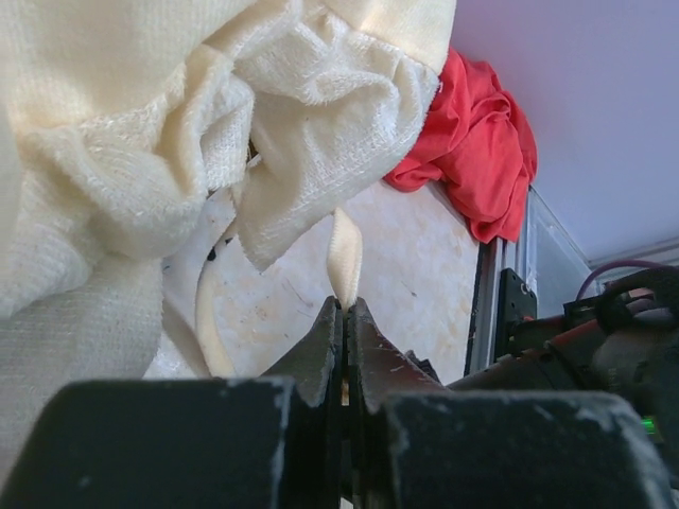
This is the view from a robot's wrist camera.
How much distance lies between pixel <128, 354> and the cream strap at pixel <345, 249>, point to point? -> 7.0 cm
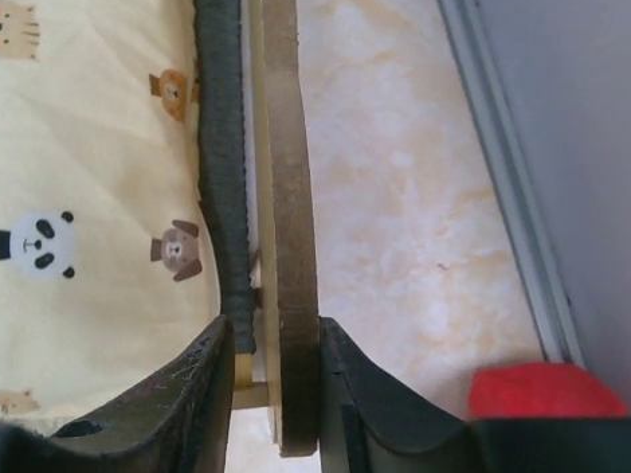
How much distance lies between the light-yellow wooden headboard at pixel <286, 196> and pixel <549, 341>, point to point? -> 34.8 cm
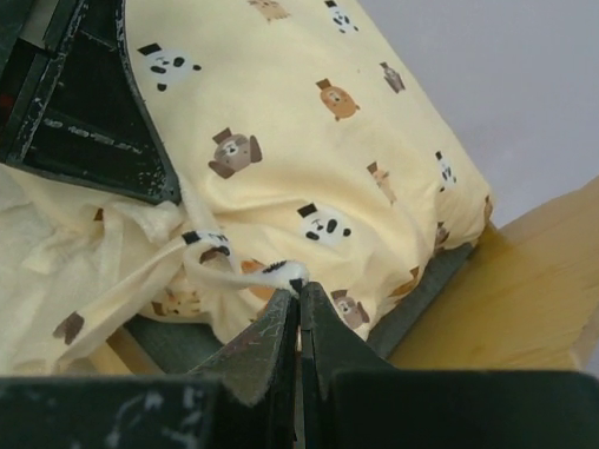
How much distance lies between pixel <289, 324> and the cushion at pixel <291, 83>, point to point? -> 20.8 cm
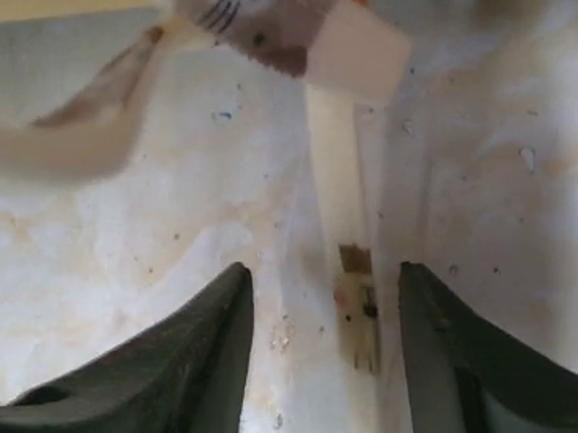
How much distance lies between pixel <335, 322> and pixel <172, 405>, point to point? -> 9.0 cm
